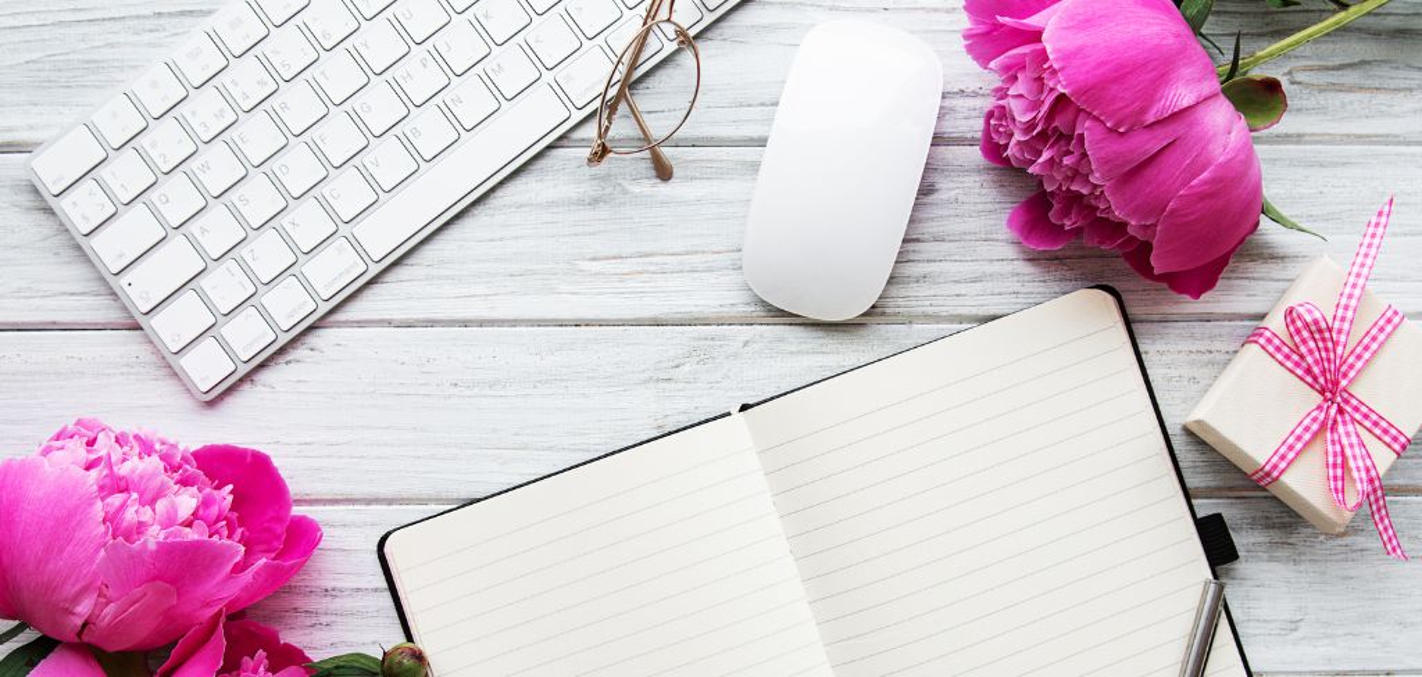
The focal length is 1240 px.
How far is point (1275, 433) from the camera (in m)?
0.474
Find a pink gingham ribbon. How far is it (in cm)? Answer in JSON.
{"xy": [1333, 389], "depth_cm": 47.1}
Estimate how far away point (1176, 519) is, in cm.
48.0
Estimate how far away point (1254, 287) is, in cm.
49.8
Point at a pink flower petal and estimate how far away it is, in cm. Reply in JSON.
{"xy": [174, 572], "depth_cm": 41.0}
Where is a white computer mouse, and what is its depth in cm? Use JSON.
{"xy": [842, 169], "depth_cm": 45.1}
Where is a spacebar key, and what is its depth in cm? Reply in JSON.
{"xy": [460, 174], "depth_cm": 47.1}
